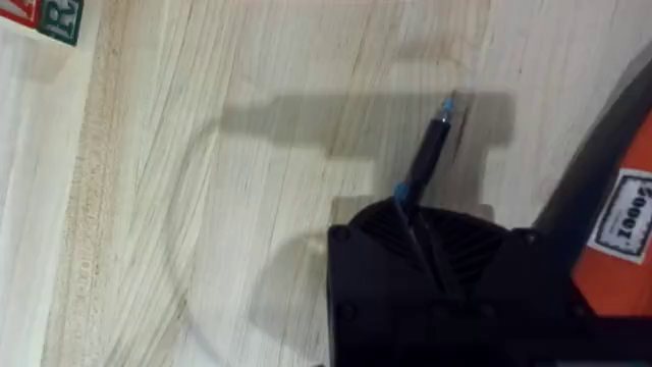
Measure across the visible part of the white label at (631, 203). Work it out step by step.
Real span ≈ 3.7 cm
Endpoints: (614, 256), (642, 172)
Span in the image = √((642 − 614)² + (256 − 172)²) = 89 px
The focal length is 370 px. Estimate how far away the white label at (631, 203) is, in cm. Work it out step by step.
Depth = focal length × real span / span in the image = 370 × 3.7 / 89 = 15.4 cm
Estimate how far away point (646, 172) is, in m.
0.155
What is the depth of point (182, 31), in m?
0.225
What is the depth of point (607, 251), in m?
0.159
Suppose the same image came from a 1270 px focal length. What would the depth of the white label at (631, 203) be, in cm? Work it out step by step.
Depth = focal length × real span / span in the image = 1270 × 3.7 / 89 = 52.8 cm
